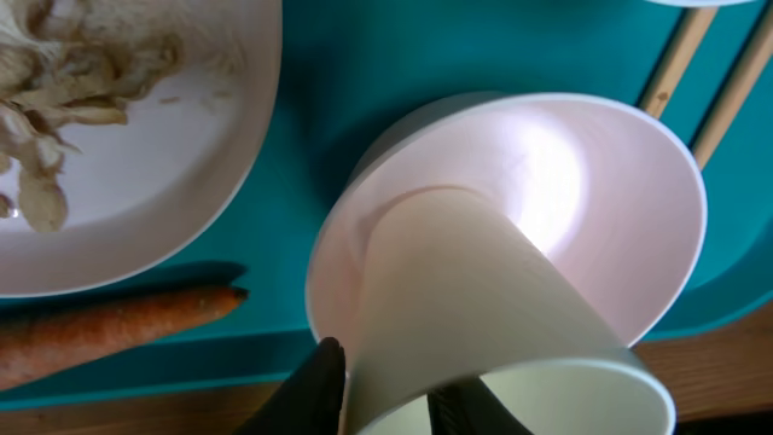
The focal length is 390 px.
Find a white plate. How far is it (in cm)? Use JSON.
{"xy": [151, 183], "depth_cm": 13.2}
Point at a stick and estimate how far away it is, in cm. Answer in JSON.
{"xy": [674, 53], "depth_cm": 12.9}
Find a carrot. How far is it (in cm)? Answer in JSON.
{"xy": [50, 342], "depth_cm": 14.4}
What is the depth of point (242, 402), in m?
0.210
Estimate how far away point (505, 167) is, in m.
0.141
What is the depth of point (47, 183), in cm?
12.7
